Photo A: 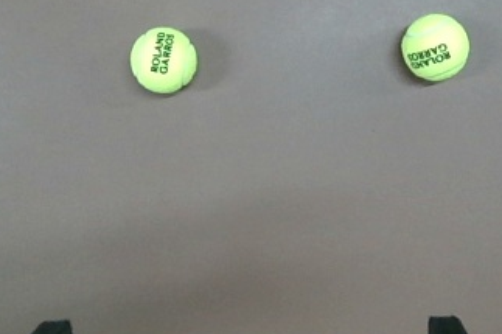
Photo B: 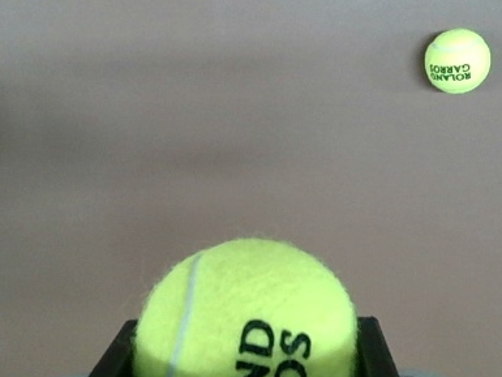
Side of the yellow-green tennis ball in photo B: right.
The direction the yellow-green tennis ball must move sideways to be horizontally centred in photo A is right.
